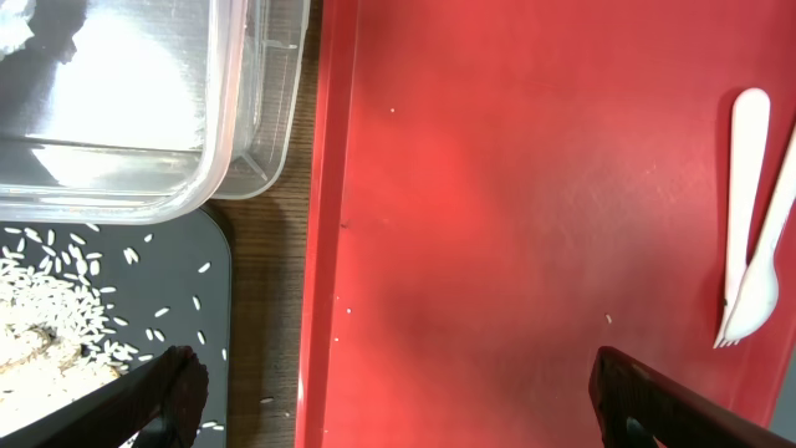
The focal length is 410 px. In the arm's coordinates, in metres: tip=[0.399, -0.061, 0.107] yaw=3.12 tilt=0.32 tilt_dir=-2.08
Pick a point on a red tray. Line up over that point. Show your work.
Red tray: pixel (518, 200)
Spot straight below the gripper: (362, 251)
Error right in the picture ≈ 0.082 m
Error up in the picture ≈ 0.026 m
Picture right, in the arm's axes = (cos(yaw), sin(yaw)) = (cos(3.12), sin(3.12)) = (-1.000, 0.022)
Picture up, in the arm's axes = (-sin(yaw), cos(yaw)) = (-0.022, -1.000)
Move = error right * picture right + error up * picture up = 0.082 * (-1.000, 0.022) + 0.026 * (-0.022, -1.000) = (-0.083, -0.024) m
New position = tip + move = (0.399, -0.061) + (-0.083, -0.024) = (0.316, -0.085) m
Length of the move = sqrt((-0.083)^2 + (-0.024)^2) = 0.086 m
Lined up before the move (within 0.02 m)? 0.086 >= 0.02, so no
